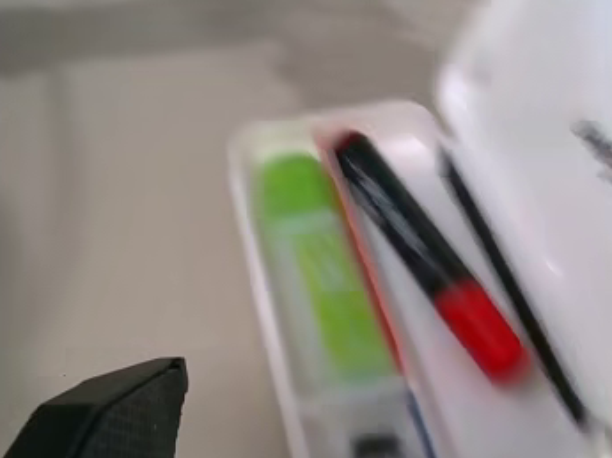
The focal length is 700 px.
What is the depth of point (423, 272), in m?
0.264
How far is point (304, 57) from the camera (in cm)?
36.1
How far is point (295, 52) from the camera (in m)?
0.363
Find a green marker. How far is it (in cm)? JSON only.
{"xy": [320, 288], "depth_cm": 25.5}
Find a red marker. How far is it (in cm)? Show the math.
Pixel: (455, 292)
Endpoints: (412, 271), (447, 245)
Size in the image = √((447 − 412)² + (271 − 245)²) = 44 px
Actual size ≈ 1.7 cm
Distance = focal length × actual size / size in the image = 700 × 1.7 / 44 = 27.0 cm
